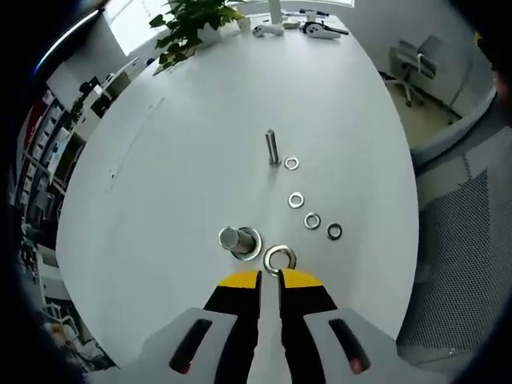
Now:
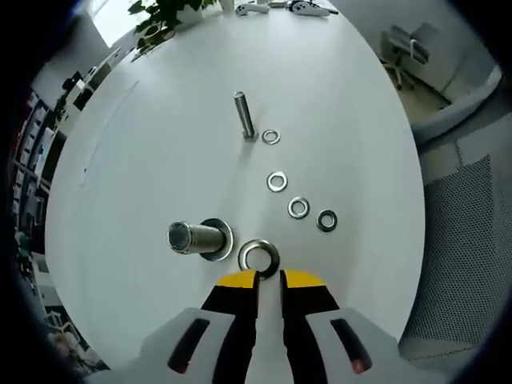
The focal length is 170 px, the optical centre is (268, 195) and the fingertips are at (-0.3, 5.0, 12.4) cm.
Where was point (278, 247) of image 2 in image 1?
[295, 252]
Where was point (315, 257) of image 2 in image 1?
[324, 260]
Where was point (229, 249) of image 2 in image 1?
[257, 251]
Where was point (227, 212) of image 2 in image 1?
[256, 223]
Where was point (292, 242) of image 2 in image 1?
[306, 247]
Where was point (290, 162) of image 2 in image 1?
[307, 185]
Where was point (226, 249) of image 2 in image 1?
[255, 251]
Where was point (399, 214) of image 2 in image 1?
[395, 227]
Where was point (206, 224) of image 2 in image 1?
[242, 230]
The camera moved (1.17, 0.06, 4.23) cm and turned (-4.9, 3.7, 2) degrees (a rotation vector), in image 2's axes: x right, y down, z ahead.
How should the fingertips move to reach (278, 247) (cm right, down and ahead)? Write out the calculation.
Match in image 1: (295, 252)
Lens distortion: too large to triangulate
Estimated depth ≈ 14.2 cm
Right of the camera ≈ 0.9 cm
Down from the camera ≈ 4.6 cm
From the fingertips = (right, down, depth) - fingertips = (0.9, 4.6, 14.2) - (-0.3, 5.0, 12.4) = (1.2, -0.4, 1.8) cm
Between the fingers? no
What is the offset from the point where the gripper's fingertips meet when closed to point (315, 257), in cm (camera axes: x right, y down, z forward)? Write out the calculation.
Match in image 1: (324, 260)
Lens distortion: too large to triangulate
Estimated depth ≈ 13.7 cm
Right of the camera ≈ 4.2 cm
Down from the camera ≈ 5.4 cm
From the fingertips = (right, down, depth) - fingertips = (4.2, 5.4, 13.7) - (-0.3, 5.0, 12.4) = (4.5, 0.4, 1.3) cm
Between the fingers? maybe
